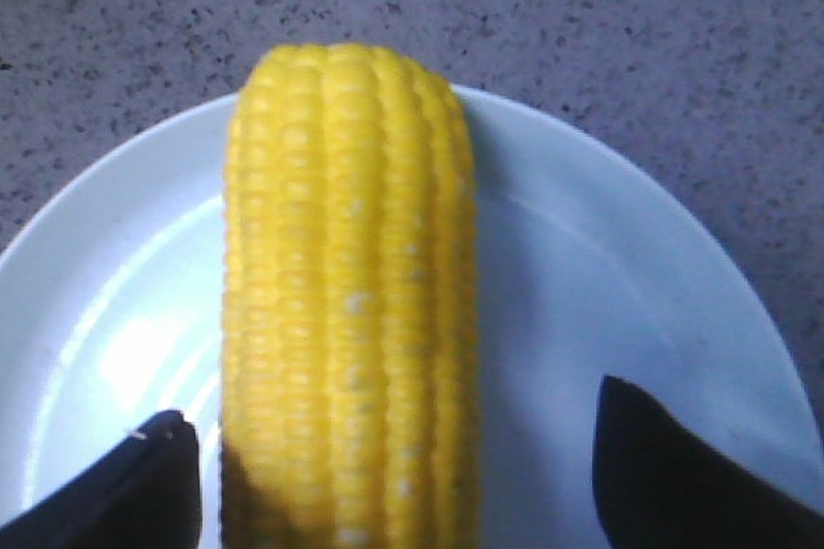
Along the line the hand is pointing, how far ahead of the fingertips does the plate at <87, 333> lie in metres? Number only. 0.049
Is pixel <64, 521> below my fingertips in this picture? yes
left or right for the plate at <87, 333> left
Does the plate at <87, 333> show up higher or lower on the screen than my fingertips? higher
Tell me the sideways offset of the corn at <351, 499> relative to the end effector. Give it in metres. left by 0.009
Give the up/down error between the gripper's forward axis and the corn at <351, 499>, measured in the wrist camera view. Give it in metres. down by 0.003
